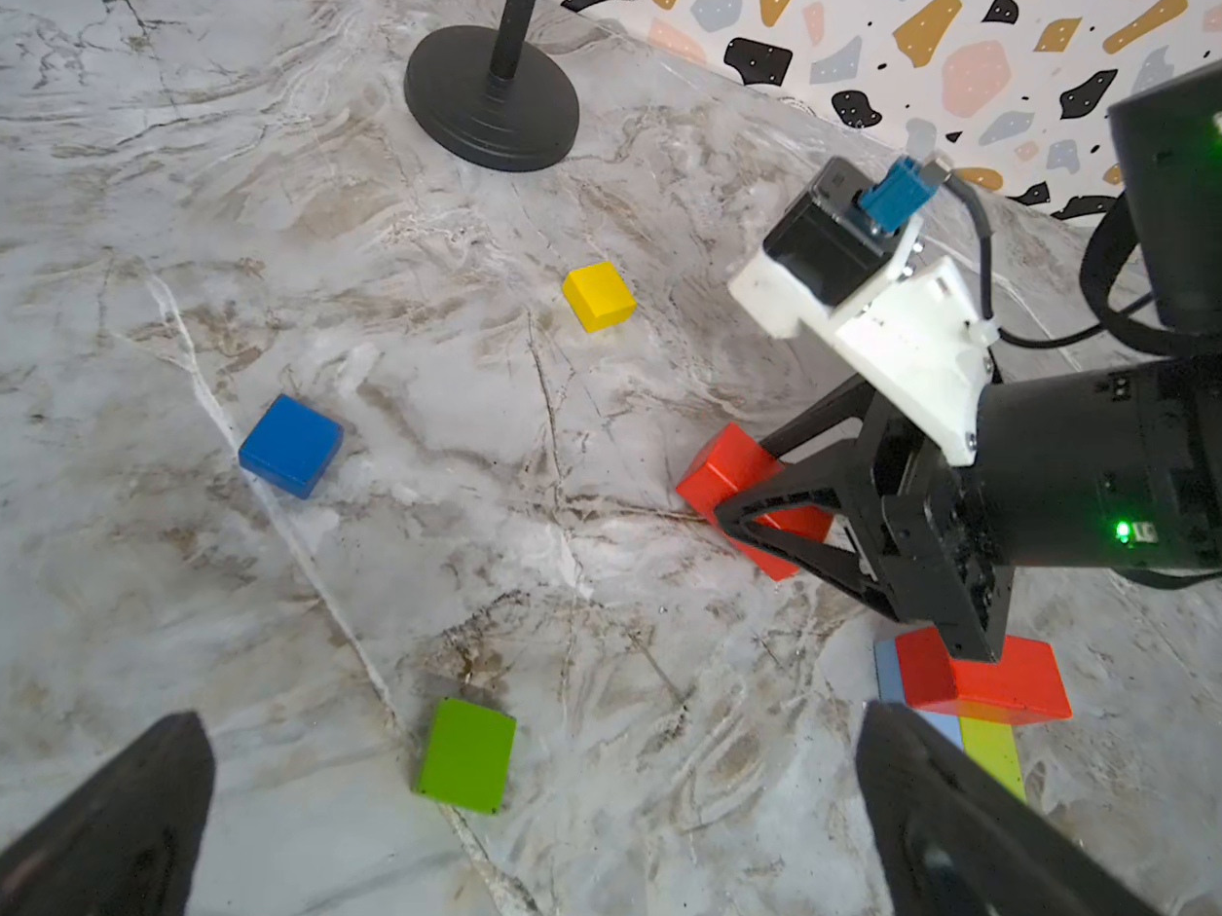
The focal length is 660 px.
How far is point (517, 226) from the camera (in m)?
0.387
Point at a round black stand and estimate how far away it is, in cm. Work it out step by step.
Pixel: (496, 123)
Endpoints: (408, 65), (575, 134)
Size in pixels = sqrt((575 - 408)^2 + (134 - 65)^2) = 181 px
True size: about 11.1 cm
Depth = focal length * true size / size in pixels = 660 * 11.1 / 181 = 40.5 cm
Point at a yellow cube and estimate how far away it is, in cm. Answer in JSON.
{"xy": [599, 297], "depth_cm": 35.8}
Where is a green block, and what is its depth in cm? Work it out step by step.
Pixel: (469, 744)
Endpoints: (429, 746), (509, 766)
Size in pixels = sqrt((509 - 429)^2 + (766 - 746)^2) = 82 px
True size: about 2.9 cm
Depth = focal length * true size / size in pixels = 660 * 2.9 / 82 = 23.3 cm
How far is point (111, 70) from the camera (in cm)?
35.1
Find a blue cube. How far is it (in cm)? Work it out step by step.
Pixel: (294, 439)
Endpoints: (255, 426), (327, 466)
Size in pixels = sqrt((327 - 255)^2 + (466 - 426)^2) = 82 px
True size: about 3.3 cm
Depth = focal length * true size / size in pixels = 660 * 3.3 / 82 = 26.6 cm
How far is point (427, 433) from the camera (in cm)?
30.5
